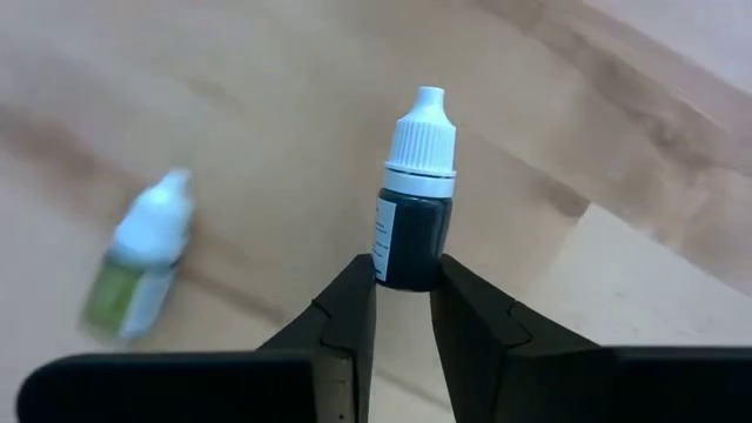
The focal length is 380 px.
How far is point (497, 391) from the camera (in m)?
0.062
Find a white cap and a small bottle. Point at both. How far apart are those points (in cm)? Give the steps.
White cap: at (421, 172), depth ≈ 8.6 cm
Small bottle: at (414, 209), depth ≈ 8.6 cm
Gap in the image plane ≈ 0.9 cm
Depth gap = 8.6 - 8.6 = 0.0 cm
Total distance = √(gap in the image plane² + depth gap²) = √(0.9² + 0.0²) = 0.9 cm
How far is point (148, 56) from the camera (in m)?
0.112
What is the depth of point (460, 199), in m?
0.124
